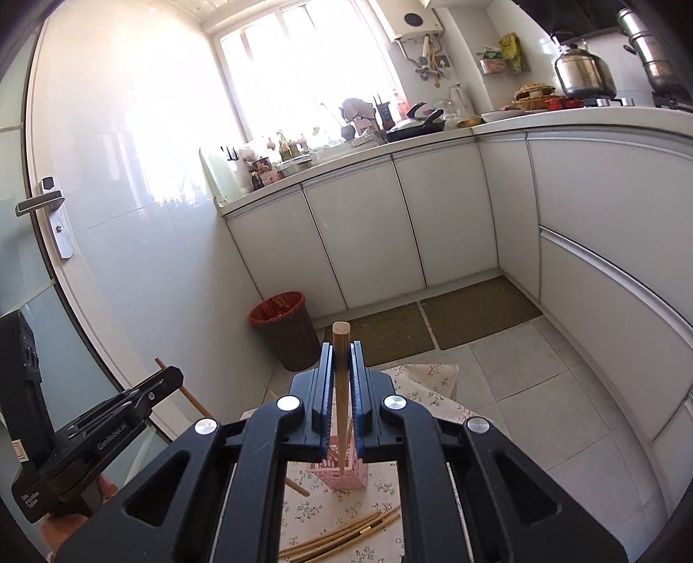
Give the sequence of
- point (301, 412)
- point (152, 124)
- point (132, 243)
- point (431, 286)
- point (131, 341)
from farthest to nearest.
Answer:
1. point (431, 286)
2. point (152, 124)
3. point (132, 243)
4. point (131, 341)
5. point (301, 412)

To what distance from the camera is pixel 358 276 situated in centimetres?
124.7

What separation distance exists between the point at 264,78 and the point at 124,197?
141.8 cm

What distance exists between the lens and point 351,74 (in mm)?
1347

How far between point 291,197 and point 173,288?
0.62m

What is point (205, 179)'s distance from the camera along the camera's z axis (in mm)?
1036

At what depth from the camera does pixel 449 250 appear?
3.830 feet

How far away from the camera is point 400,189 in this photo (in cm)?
105.7

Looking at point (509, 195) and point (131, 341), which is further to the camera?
point (509, 195)

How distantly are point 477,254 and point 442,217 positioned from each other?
0.27 m

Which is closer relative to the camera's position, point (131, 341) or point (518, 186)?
point (131, 341)

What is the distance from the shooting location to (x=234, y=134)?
1.43 metres

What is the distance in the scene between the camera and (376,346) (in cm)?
113.5

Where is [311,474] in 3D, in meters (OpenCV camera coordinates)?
(-0.061, 0.373, 0.432)

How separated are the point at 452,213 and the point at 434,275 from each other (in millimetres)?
311

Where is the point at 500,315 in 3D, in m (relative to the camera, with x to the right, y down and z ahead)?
(0.687, 0.127, 1.003)

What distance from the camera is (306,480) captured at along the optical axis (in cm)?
42.0
